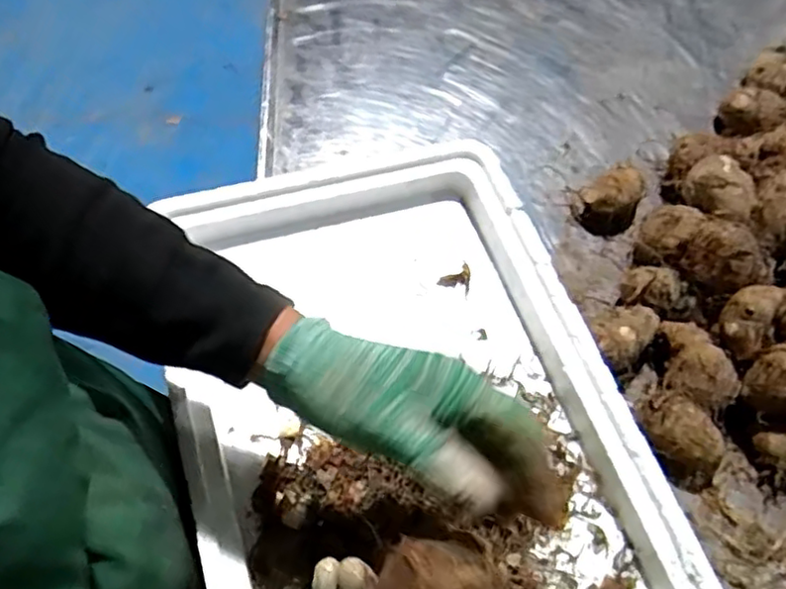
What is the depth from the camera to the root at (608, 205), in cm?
57.9
